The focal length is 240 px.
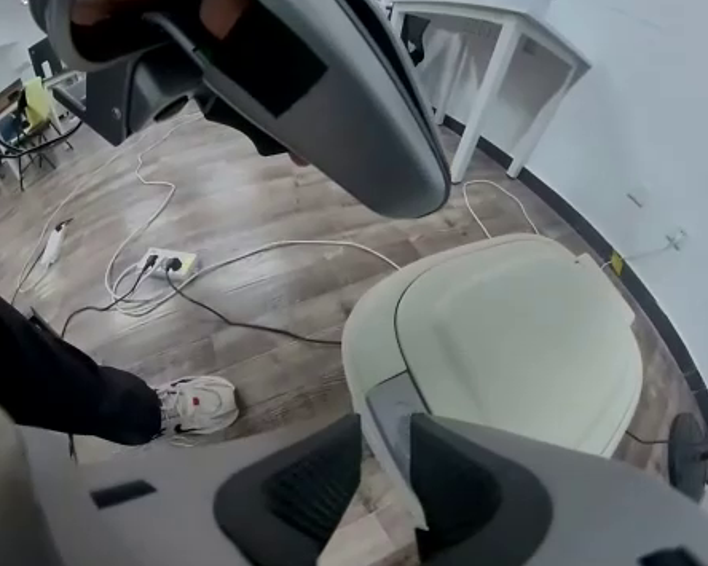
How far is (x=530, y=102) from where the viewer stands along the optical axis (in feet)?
3.17

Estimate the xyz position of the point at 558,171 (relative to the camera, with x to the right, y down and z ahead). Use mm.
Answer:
(1087, -632, 985)

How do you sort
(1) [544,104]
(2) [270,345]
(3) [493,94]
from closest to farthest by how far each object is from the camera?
(2) [270,345] → (3) [493,94] → (1) [544,104]

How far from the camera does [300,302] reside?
0.63 metres

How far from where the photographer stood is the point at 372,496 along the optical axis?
0.39 meters

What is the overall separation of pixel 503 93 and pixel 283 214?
1.45m

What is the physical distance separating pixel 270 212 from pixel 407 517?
0.95 meters

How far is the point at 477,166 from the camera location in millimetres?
1232

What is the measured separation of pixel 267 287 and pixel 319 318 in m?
0.17

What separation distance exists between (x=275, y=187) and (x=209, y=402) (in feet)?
2.60

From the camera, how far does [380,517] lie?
36.2 centimetres

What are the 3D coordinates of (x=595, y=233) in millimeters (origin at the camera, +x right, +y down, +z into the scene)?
(1234, -281, 891)

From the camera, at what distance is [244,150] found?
3.670 feet

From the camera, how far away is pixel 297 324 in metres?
0.59

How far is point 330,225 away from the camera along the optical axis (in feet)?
2.67

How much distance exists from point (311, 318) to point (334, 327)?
0.06 meters

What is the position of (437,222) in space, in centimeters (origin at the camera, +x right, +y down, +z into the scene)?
(31.4, -23.4, 87.3)

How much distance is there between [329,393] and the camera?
0.50 metres

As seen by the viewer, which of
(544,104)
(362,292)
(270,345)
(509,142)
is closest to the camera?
(270,345)

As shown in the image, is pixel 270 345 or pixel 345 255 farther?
pixel 345 255

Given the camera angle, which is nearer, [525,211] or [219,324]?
[219,324]

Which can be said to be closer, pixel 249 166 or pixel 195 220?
pixel 195 220

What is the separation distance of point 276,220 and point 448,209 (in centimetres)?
66.8
